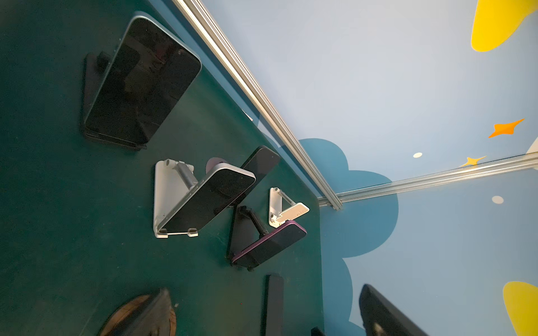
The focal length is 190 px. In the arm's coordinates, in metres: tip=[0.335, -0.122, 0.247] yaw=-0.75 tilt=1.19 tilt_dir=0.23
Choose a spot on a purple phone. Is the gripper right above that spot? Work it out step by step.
Purple phone: pixel (290, 231)
Going straight down, the gripper lands at: (98, 285)
Offset right in the picture ≈ 0.218 m
Offset up in the picture ≈ 0.074 m
Picture right, in the arm's axes = (cos(yaw), sin(yaw)) = (cos(-0.75), sin(-0.75)) = (0.732, -0.682)
Picture up, in the arm's axes = (-sin(yaw), cos(yaw)) = (0.682, 0.732)
Move = offset right * picture right + offset up * picture up = 0.218 * (0.732, -0.682) + 0.074 * (0.682, 0.732) = (0.210, -0.095) m
Goal = tip + move = (0.335, -0.122) + (0.210, -0.095) = (0.545, -0.217) m
Length of the move = sqrt(0.210^2 + (-0.095)^2) = 0.230 m
Lined up (within 0.02 m)? 0.230 >= 0.02, so no
